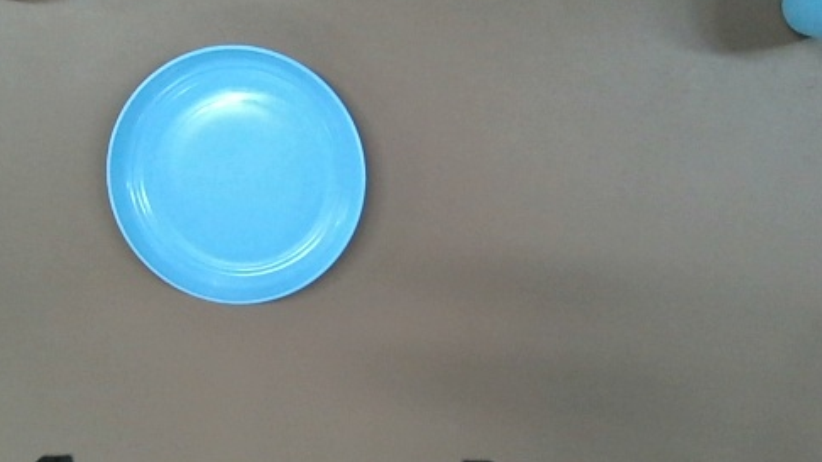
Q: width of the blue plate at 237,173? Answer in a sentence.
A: The blue plate at 237,173 is roughly 20.2 centimeters across.
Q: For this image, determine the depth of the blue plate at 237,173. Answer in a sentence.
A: The distance between the lens and the blue plate at 237,173 is 52.1 centimeters.
